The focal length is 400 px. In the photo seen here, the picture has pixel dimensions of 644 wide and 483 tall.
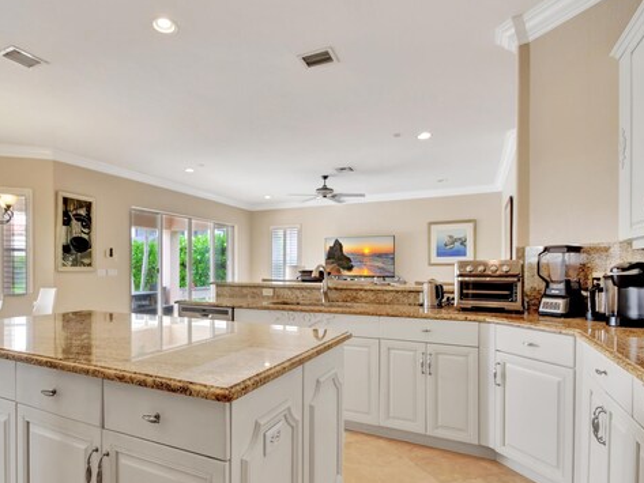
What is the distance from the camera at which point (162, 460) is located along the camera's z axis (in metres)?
1.06

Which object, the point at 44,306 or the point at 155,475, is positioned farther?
the point at 44,306

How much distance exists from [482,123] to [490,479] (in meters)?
3.43

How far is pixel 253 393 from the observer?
1112 millimetres

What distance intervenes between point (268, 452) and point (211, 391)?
359 mm

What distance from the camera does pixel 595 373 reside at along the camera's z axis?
72.8 inches

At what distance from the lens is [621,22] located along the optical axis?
2.45 m

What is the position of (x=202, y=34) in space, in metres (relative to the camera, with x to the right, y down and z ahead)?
(-0.80, -1.36, 2.61)

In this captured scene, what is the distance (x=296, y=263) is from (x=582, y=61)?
7167 mm

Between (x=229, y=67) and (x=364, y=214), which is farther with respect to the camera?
(x=364, y=214)

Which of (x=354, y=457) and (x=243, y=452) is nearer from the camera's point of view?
(x=243, y=452)

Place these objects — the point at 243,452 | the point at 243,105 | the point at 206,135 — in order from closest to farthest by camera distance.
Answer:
the point at 243,452 → the point at 243,105 → the point at 206,135

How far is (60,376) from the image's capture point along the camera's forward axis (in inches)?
48.4

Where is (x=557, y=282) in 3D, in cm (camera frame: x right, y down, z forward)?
(142, 25, 259)

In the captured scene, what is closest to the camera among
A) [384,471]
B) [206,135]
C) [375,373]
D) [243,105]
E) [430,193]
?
[384,471]

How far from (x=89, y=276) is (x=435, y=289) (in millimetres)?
4848

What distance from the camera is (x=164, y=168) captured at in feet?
19.8

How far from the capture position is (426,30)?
2734 millimetres

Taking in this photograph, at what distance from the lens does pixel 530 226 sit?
290 centimetres

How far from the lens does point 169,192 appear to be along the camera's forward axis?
7059 mm

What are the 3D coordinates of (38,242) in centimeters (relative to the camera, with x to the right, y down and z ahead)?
(-375, 2, 491)

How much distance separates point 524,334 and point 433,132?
298 cm

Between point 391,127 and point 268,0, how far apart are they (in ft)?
7.97
